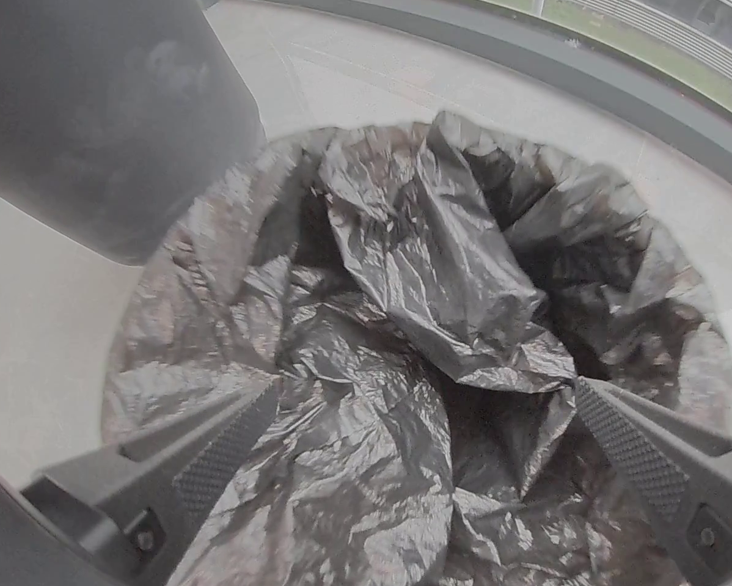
Query: quick check: the spot at (545, 201) or the spot at (655, 87) closer to cam?
Result: Measured from the camera, the closer of the spot at (545, 201) and the spot at (655, 87) is the spot at (545, 201).
Query: Which has the larger distance to the camera, the spot at (243, 135) or the spot at (332, 174)?
Result: Looking at the spot at (243, 135) and the spot at (332, 174), the one further back is the spot at (243, 135).
Query: Camera-to-spot at (426, 150) range?
Result: From where the picture was taken, the spot at (426, 150) is about 9.8 cm away.
Query: Please report the distance between the lens and the spot at (619, 91).
Result: Looking through the camera, the spot at (619, 91) is about 28.5 cm away.
Query: How far do you reckon the spot at (619, 91) is from the spot at (332, 174)?
Result: As the crow flies, the spot at (619, 91) to the spot at (332, 174) is 45.0 cm.
Query: What's the depth of the spot at (708, 269) in this frame?
Result: The spot at (708, 269) is at a depth of 25.2 cm.
Query: How far is the spot at (708, 269) located from the spot at (243, 135)?
Result: Going straight from the spot at (708, 269) to the spot at (243, 135) covers 59.8 cm.
